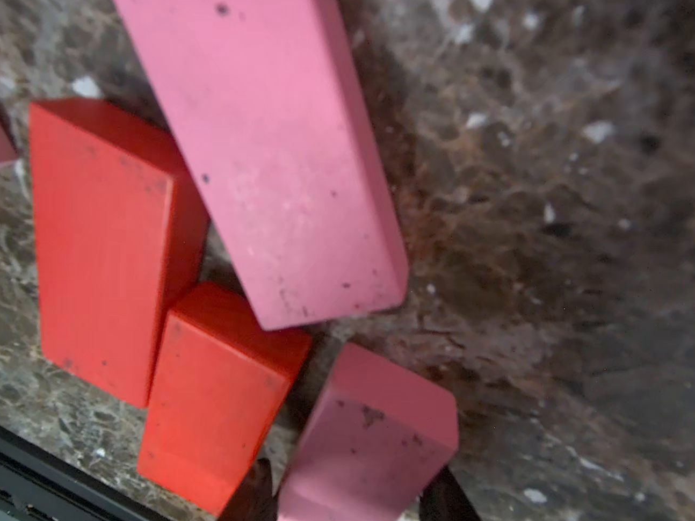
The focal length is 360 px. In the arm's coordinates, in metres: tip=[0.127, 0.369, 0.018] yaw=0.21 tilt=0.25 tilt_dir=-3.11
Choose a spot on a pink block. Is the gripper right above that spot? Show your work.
Pink block: pixel (379, 436)
Spot straight below the gripper: (347, 473)
Error right in the image ≈ 0.009 m
Error up in the image ≈ 0.025 m
Image right, in the arm's axes = (cos(yaw), sin(yaw)) = (cos(0.21), sin(0.21)) = (0.978, 0.208)
Image up, in the arm's axes = (-sin(yaw), cos(yaw)) = (-0.208, 0.978)
Move = error right × image right + error up × image up = 0.009 × (0.978, 0.208) + 0.025 × (-0.208, 0.978) = (0.004, 0.026) m
Goal = tip + move = (0.127, 0.369) + (0.004, 0.026) = (0.131, 0.395) m
Length of the move = √(0.004² + 0.026²) = 0.026 m
Lined up (within 0.02 m)? 0.026 ≥ 0.02, so no
